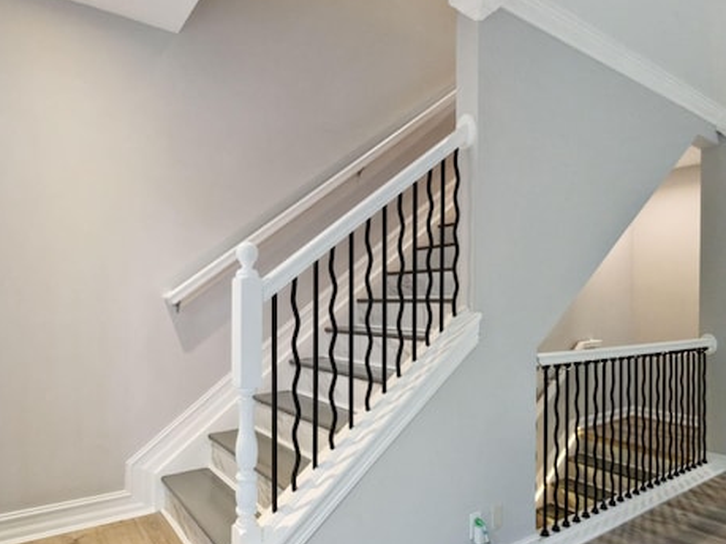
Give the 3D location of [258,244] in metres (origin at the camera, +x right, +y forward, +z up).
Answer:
(-0.59, 2.76, 0.15)

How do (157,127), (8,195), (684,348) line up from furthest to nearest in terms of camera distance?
(684,348) > (157,127) > (8,195)

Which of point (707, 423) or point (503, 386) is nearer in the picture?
point (503, 386)

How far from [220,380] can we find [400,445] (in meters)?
1.26

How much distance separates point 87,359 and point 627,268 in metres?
5.33

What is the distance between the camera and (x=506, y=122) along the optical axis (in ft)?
7.29

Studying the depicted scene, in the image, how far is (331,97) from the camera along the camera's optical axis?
318 centimetres

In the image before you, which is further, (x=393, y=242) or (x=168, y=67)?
(x=393, y=242)

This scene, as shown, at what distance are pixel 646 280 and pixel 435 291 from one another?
368cm

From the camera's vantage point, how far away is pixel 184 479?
7.75 feet

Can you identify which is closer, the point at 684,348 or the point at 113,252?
the point at 113,252

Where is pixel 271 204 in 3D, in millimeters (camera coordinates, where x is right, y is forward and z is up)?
(-542, 2888, 388)

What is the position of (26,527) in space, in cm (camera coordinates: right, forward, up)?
(-152, 208, -115)

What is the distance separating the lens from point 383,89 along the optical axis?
3.45 m

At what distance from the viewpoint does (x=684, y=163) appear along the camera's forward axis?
5260 millimetres

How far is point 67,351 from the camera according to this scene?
7.35 ft

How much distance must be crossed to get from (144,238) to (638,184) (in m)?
2.68

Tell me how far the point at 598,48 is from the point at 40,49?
265 cm

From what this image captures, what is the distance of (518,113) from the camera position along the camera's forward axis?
2.27 meters

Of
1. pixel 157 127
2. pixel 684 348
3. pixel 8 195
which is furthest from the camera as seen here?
pixel 684 348

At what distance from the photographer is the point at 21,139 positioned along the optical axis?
2165mm

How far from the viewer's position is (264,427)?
8.36 feet

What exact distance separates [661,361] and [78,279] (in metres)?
3.59
